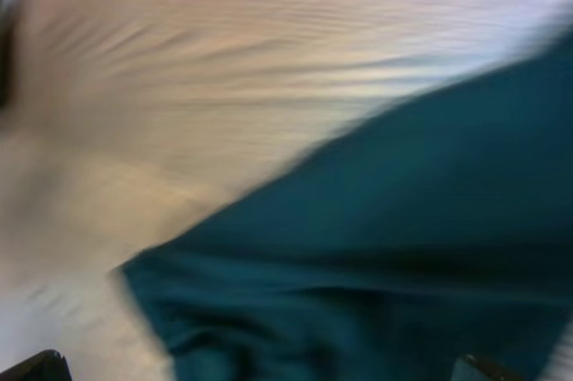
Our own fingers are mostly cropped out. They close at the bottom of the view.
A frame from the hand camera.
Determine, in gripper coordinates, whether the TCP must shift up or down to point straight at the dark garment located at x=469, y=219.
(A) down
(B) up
A
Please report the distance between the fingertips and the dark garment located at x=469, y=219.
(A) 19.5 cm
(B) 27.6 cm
A
